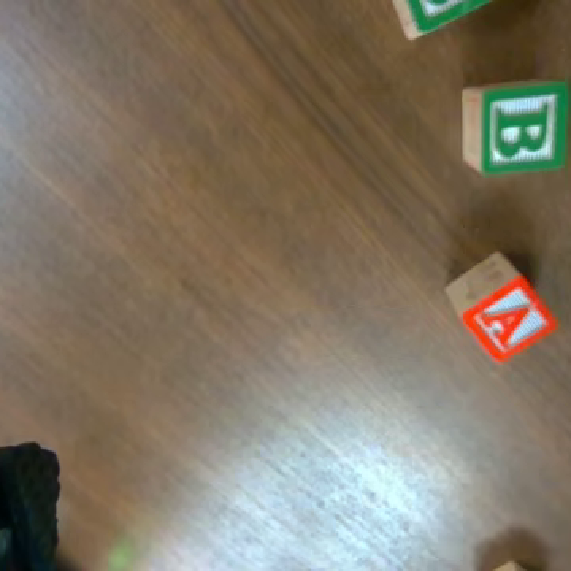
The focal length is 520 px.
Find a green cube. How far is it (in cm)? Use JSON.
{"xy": [513, 111], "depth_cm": 18.3}
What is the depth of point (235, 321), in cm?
25.5
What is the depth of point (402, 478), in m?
0.29
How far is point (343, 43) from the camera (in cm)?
20.4
